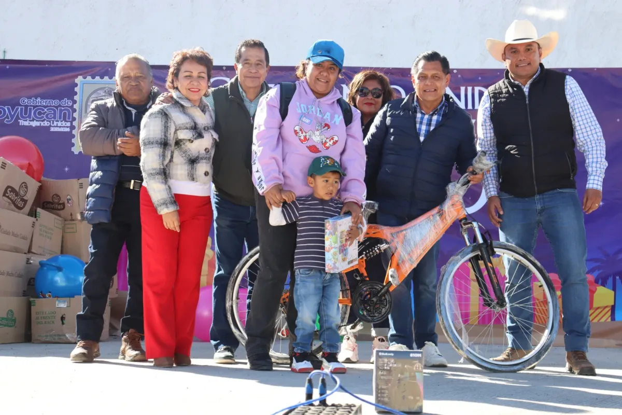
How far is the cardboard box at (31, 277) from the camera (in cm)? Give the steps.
Edge pixels: (37, 254), (26, 295)
Actual span ≈ 31.4 cm
Apparent span = √((37 - 26)² + (295 - 254)²) = 42 px
Focal length ≈ 780 px
Depth = focal length · actual span / apparent span = 780 · 31.4 / 42 = 583.1 cm
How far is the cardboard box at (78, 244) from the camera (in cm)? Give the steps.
Edge pixels: (83, 220), (83, 262)
Actual span ≈ 32.7 cm
Apparent span = 262 - 220 = 42 px
Depth = focal length · actual span / apparent span = 780 · 32.7 / 42 = 607.3 cm
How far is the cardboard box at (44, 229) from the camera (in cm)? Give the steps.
Edge pixels: (49, 212), (43, 255)
Actual span ≈ 33.4 cm
Apparent span = √((49 - 43)² + (255 - 212)²) = 43 px
Depth = focal length · actual span / apparent span = 780 · 33.4 / 43 = 605.9 cm
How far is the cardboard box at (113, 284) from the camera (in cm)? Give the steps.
Edge pixels: (115, 274), (114, 297)
Actual span ≈ 17.8 cm
Apparent span = √((115 - 114)² + (297 - 274)²) = 23 px
Depth = focal length · actual span / apparent span = 780 · 17.8 / 23 = 603.7 cm
